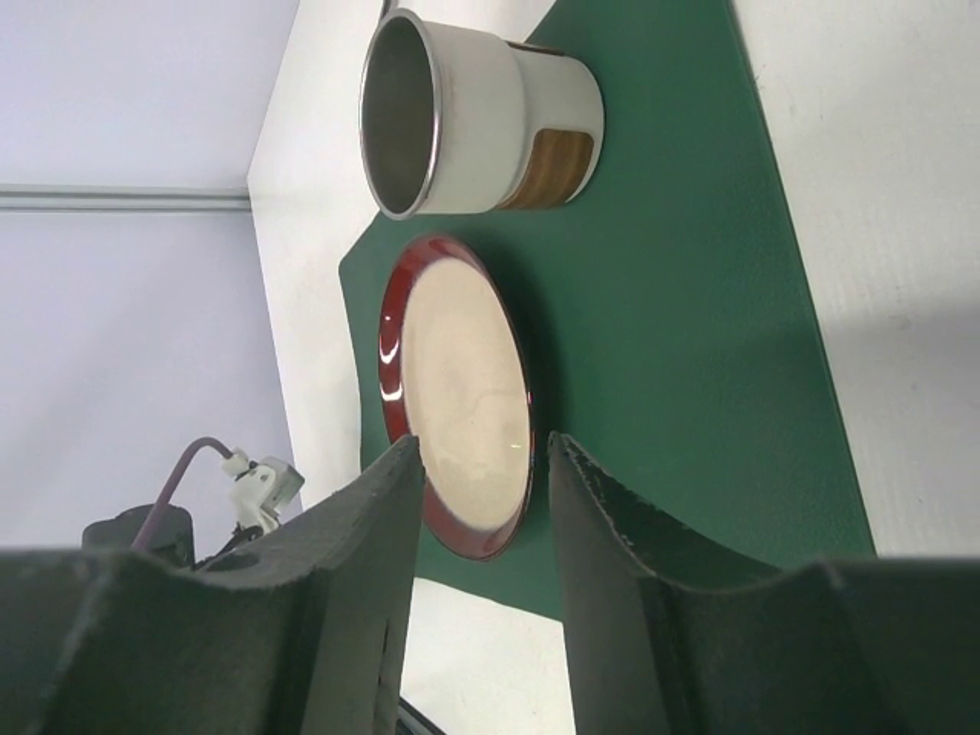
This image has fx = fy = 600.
(1) What's the approach distance from the fingertips to the placemat seen at (654, 291), in inches? Leave out the unit.
Solution: 3.9
(2) What is the depth gap between the gripper fingertips and the cup seen at (481, 123), along the approach direction only, in inches? Leave out the unit.
Solution: 5.0
(3) left or right to line up w/ the plate seen at (450, 366)?
Solution: left
(4) Estimate how far the cup seen at (481, 123) sits to the left or right of the gripper tips. Answer in inches. Leave out the unit. Count right as positive.
Solution: -0.1
(5) lateral delta fingertips to the placemat seen at (654, 291)
Answer in inches. Leave out the unit. Count right as positive.
Solution: +2.6
